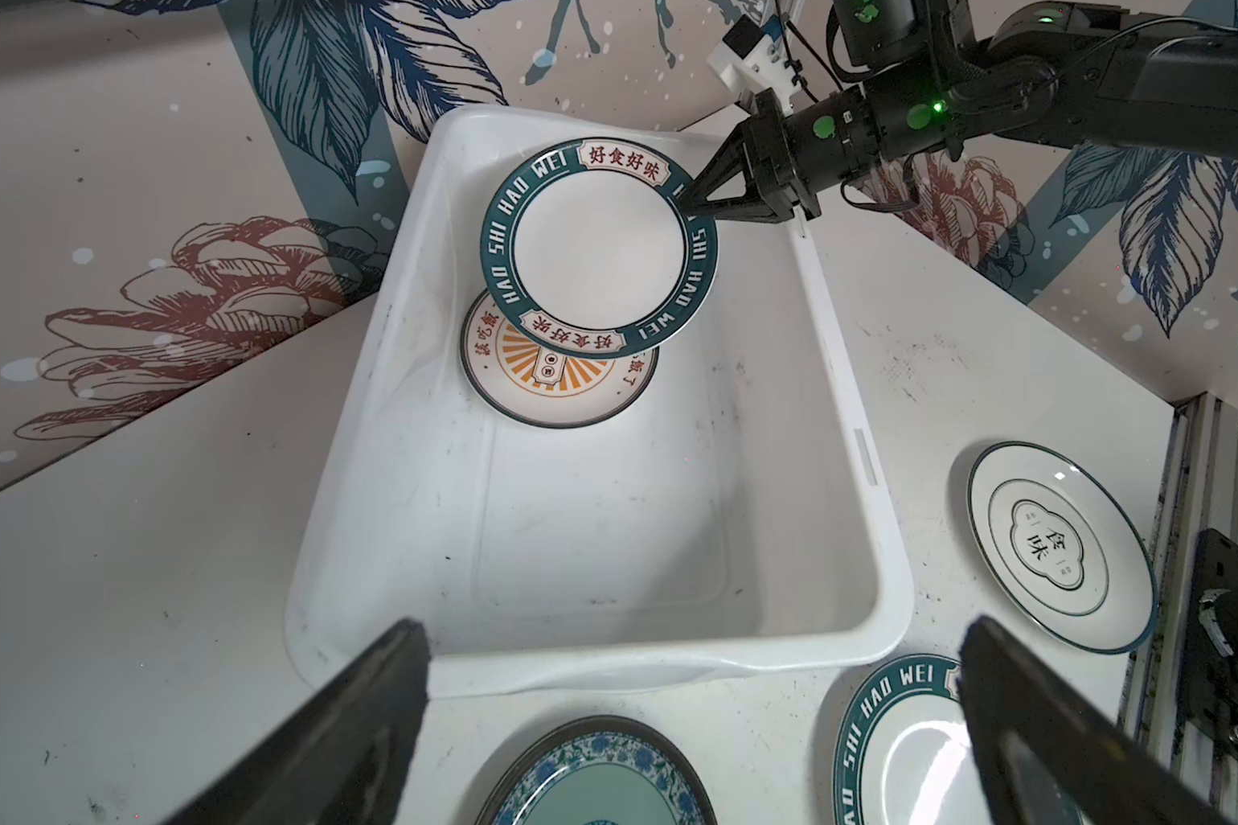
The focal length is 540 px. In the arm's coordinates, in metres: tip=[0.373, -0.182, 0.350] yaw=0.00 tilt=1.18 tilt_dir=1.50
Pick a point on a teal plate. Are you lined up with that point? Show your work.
Teal plate: pixel (601, 773)
Where the gripper would land if lowered straight down: (594, 779)
Offset right in the picture ~ 0.004 m
Offset up in the picture ~ 0.003 m
Picture right, in the arm's axes = (cos(yaw), sin(yaw)) = (cos(0.00), sin(0.00)) = (1.000, 0.000)
Picture up, in the arm's axes = (-sin(yaw), cos(yaw)) = (0.000, 1.000)
Move = offset right * picture right + offset up * picture up = 0.004 * (1.000, 0.000) + 0.003 * (0.000, 1.000) = (0.004, 0.003) m
Target = tip + move = (0.373, -0.182) + (0.004, 0.003) = (0.377, -0.179) m
Distance to move = sqrt(0.004**2 + 0.003**2) = 0.005 m
Lined up (within 0.02 m)? 0.005 < 0.02, so yes
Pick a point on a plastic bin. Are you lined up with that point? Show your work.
Plastic bin: pixel (666, 546)
Where the gripper would land if lowered straight down: (594, 779)
Offset right in the picture ~ 0.041 m
Offset up in the picture ~ 0.139 m
Picture right, in the arm's axes = (cos(yaw), sin(yaw)) = (cos(0.00), sin(0.00)) = (1.000, 0.000)
Picture up, in the arm's axes = (-sin(yaw), cos(yaw)) = (0.000, 1.000)
Move = offset right * picture right + offset up * picture up = 0.041 * (1.000, 0.000) + 0.139 * (0.000, 1.000) = (0.041, 0.139) m
Target = tip + move = (0.373, -0.182) + (0.041, 0.139) = (0.414, -0.043) m
Distance to move = sqrt(0.041**2 + 0.139**2) = 0.145 m
Lined up (within 0.02 m)? 0.145 >= 0.02, so no
